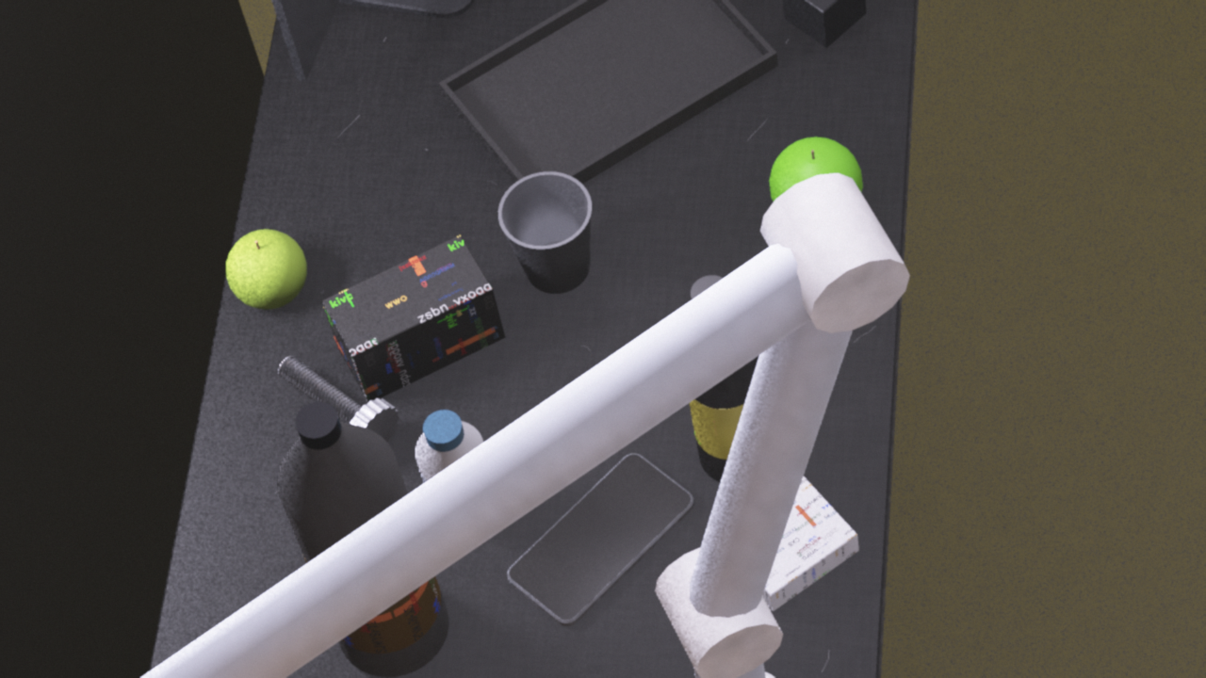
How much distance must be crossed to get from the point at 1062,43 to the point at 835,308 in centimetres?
194.3

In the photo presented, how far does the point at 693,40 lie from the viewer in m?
2.72

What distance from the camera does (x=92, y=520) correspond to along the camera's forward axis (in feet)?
9.68

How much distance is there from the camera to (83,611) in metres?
2.93

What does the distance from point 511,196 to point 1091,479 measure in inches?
42.85

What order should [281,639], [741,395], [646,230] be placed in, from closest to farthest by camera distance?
[281,639], [741,395], [646,230]

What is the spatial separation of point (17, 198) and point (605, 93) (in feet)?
1.70

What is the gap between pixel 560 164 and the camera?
266.8 centimetres

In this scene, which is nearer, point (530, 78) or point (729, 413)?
point (729, 413)

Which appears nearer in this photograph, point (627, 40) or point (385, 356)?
point (385, 356)

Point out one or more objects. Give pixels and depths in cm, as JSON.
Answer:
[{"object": "box", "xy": [415, 318], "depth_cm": 251.3}, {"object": "bolt", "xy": [345, 405], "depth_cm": 252.4}]

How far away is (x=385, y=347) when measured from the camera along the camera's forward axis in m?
2.51

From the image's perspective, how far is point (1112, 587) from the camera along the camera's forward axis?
131.88 inches

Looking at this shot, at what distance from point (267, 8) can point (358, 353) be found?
150.2 cm

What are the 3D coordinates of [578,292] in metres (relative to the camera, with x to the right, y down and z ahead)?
(-0.020, -0.039, 2.598)

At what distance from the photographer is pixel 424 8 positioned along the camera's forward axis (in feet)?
9.09

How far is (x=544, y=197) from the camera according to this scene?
258.4 cm

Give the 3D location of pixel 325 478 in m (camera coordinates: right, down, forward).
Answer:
(-0.195, 0.099, 2.209)
